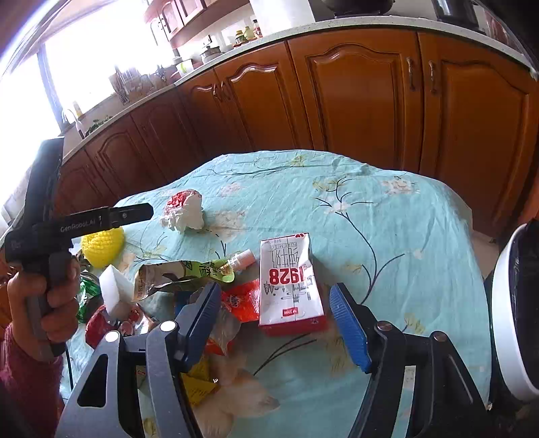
Please give distance of the yellow spiky ball at (101, 247) from the red-and-white milk carton at (290, 305). [inches]
13.9 inches
will need to grip the red-and-white milk carton, how wide is it
[inches]
1.7 inches
For my depth test, please say which of the red-and-white milk carton and the yellow spiky ball is the farther object.
the yellow spiky ball
